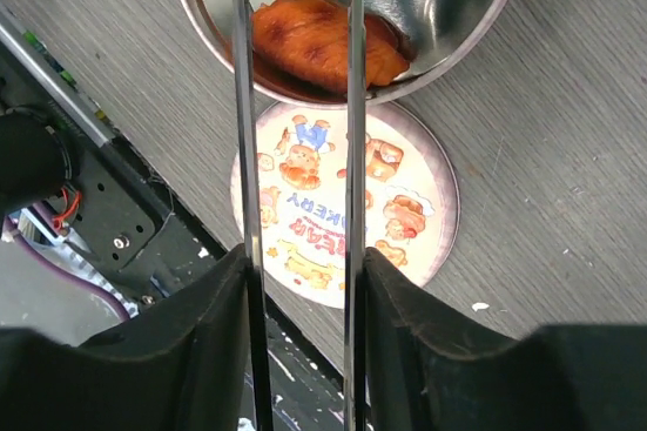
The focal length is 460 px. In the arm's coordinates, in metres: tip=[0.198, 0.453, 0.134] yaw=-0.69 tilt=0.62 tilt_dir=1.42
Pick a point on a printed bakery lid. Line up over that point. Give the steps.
Printed bakery lid: pixel (302, 145)
Where the gripper would land: (378, 169)
Error right in the picture ≈ -0.042 m
Error up in the picture ≈ 0.009 m
Picture right, in the arm's axes = (cos(yaw), sin(yaw)) = (cos(-0.69), sin(-0.69)) = (0.771, -0.637)
Picture up, in the arm's axes = (-sin(yaw), cos(yaw)) = (0.637, 0.771)
Move = error right * picture right + error up * picture up = -0.042 * (0.771, -0.637) + 0.009 * (0.637, 0.771) = (-0.027, 0.034) m
New position = tip + move = (0.198, 0.453) + (-0.027, 0.034) = (0.171, 0.487) m
Length of the move = sqrt((-0.027)^2 + 0.034^2) = 0.043 m
Lined up before the move (within 0.02 m)? 0.043 >= 0.02, so no
